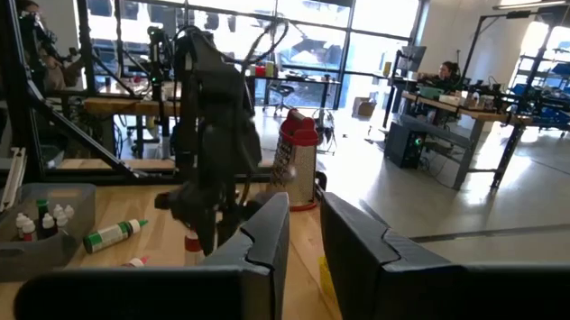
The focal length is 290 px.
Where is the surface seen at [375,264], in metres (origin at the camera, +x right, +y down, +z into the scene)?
(0.019, 0.022, 0.062)

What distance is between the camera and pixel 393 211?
2.549 metres

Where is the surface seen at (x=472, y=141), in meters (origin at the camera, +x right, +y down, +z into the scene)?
(1.915, -0.185, 2.999)

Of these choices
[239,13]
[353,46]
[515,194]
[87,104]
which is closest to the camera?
[87,104]

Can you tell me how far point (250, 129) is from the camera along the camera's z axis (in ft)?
1.206

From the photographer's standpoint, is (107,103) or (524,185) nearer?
(107,103)

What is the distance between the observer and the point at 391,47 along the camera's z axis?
15.187 feet

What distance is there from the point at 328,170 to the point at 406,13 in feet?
10.093

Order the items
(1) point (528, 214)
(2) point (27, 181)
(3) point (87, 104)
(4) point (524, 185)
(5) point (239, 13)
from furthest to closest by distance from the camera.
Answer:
(5) point (239, 13)
(4) point (524, 185)
(1) point (528, 214)
(3) point (87, 104)
(2) point (27, 181)

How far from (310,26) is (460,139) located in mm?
2567

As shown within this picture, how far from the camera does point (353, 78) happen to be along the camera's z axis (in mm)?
4666

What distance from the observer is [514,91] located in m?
3.168

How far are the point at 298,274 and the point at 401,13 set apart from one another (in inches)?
197.81

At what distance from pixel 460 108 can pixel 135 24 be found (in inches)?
154.91

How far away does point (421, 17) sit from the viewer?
14.780ft

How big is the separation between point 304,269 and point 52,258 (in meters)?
0.430

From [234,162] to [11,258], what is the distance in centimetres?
39.1

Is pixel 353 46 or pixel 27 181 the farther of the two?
pixel 353 46

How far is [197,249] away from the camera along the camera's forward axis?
49.4 centimetres

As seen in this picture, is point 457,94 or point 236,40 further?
point 236,40

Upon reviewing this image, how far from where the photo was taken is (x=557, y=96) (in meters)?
3.339

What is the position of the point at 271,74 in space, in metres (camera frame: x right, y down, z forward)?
(-0.181, -1.188, 4.061)

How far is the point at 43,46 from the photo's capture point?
1668 millimetres
